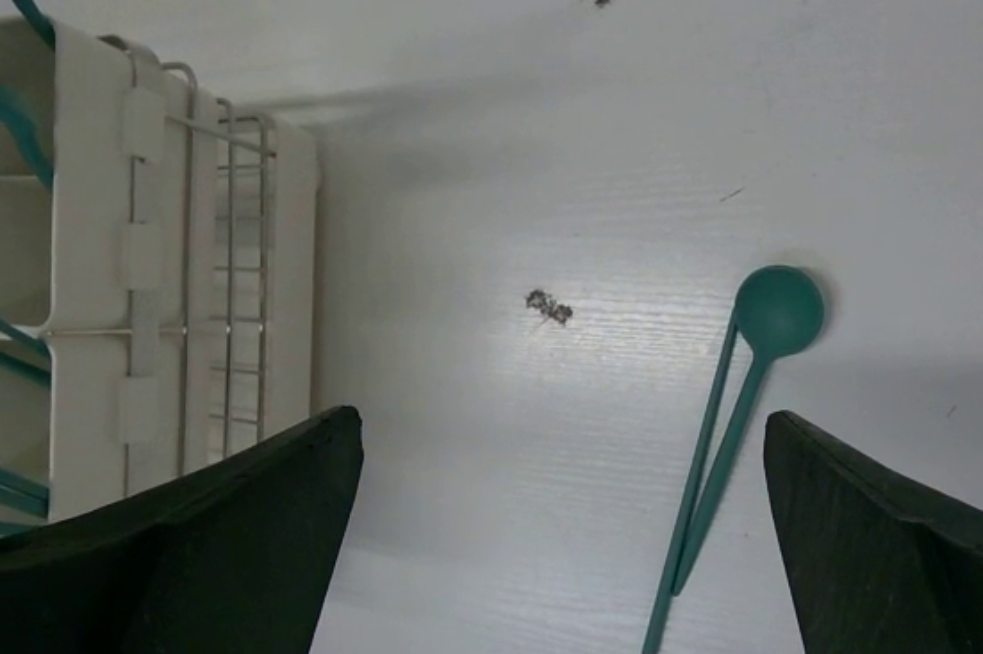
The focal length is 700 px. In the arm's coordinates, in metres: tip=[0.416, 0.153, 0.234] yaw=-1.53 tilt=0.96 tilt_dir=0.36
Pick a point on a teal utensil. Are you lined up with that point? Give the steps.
Teal utensil: at (778, 305)
Going straight down, the gripper lands at: (753, 383)
Error right in the image ≈ 0.014 m
Error up in the image ≈ 0.036 m
Image right, in the arm's axes = (cos(yaw), sin(yaw)) = (cos(-1.53), sin(-1.53)) = (0.041, -0.999)
Image up, in the arm's axes = (-sin(yaw), cos(yaw)) = (0.999, 0.041)
Move = error right * image right + error up * image up = 0.014 * (0.041, -0.999) + 0.036 * (0.999, 0.041) = (0.037, -0.013) m
New position = tip + move = (0.416, 0.153) + (0.037, -0.013) = (0.453, 0.140) m
Length of the move = sqrt(0.037^2 + (-0.013)^2) = 0.039 m
Lined up (within 0.02 m)? 0.039 >= 0.02, so no
